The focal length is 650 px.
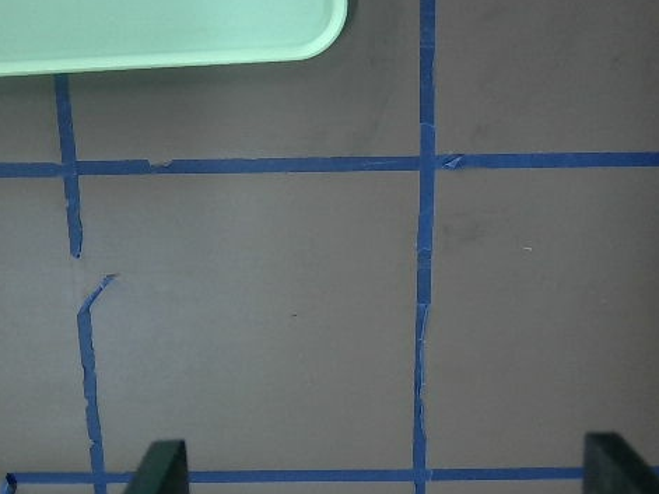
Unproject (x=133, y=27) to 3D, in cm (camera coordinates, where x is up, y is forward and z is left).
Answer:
(14.1, 41.1, 12.6)

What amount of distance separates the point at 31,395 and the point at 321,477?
0.224 meters

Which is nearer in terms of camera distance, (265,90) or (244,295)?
(265,90)

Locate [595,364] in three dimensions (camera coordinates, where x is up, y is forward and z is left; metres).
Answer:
(-0.085, 0.475, -0.193)

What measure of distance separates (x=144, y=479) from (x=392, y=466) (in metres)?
0.397

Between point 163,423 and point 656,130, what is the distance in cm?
40.5

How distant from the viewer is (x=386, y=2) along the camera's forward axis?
1.335 feet

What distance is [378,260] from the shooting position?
454mm

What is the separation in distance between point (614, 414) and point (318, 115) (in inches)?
12.19

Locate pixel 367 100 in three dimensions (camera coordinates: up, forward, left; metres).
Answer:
(0.097, 0.424, -0.025)

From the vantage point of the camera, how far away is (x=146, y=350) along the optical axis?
47.3cm

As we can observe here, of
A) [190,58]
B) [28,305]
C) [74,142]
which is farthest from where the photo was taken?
[28,305]

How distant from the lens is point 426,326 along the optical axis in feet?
1.533

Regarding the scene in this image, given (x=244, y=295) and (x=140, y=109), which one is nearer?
(x=140, y=109)

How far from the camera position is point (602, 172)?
1.431 feet

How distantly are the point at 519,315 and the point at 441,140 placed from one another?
0.454ft

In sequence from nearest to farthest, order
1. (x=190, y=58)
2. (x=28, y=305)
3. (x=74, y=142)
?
(x=190, y=58) < (x=74, y=142) < (x=28, y=305)

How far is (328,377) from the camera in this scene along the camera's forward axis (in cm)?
47.8

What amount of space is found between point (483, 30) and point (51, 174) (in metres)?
0.302

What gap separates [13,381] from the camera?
480mm

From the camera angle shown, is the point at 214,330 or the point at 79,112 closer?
the point at 79,112

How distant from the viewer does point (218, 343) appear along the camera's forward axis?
47.2 cm

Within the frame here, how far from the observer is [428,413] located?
19.13 inches
